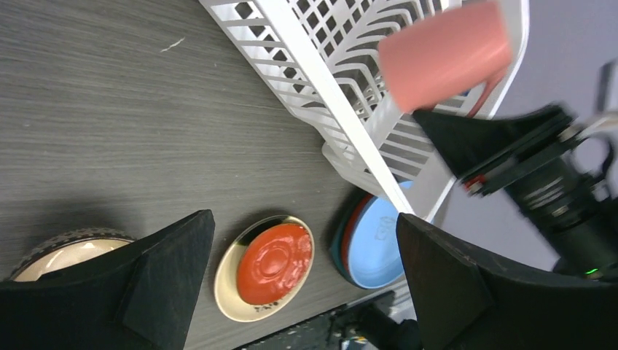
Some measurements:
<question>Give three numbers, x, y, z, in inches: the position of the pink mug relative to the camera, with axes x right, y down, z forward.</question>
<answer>4.8, -4.2, 10.6</answer>
